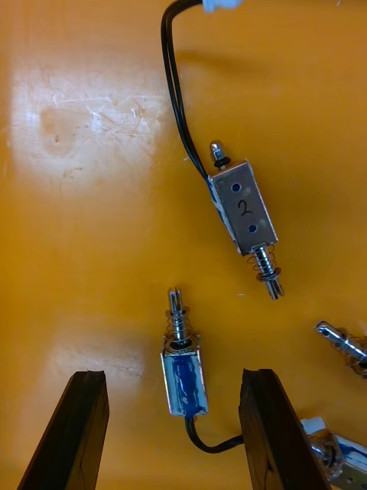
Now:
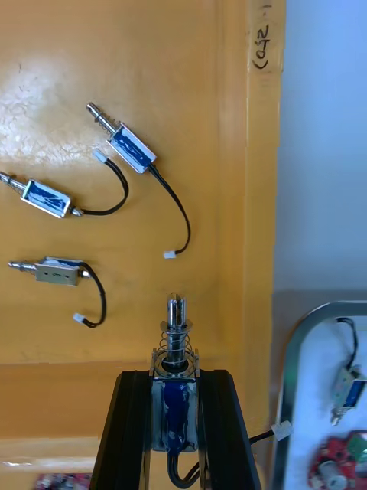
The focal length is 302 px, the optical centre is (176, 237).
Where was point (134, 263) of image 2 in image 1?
out of view
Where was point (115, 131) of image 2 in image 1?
out of view
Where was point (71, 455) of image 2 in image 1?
out of view
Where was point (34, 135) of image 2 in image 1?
out of view
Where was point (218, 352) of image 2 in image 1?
out of view
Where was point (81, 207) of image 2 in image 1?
out of view
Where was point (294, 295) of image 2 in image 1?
out of view
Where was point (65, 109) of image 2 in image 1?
out of view
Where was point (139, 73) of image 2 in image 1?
out of view
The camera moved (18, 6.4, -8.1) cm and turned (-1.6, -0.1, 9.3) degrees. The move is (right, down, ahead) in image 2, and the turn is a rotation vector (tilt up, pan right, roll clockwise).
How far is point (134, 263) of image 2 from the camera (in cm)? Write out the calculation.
In image 1: out of view, so can't triangulate
Depth by eye ≈ 22.3 cm
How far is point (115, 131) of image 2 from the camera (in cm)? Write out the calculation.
In image 1: out of view, so can't triangulate
Depth by eye ≈ 18.9 cm
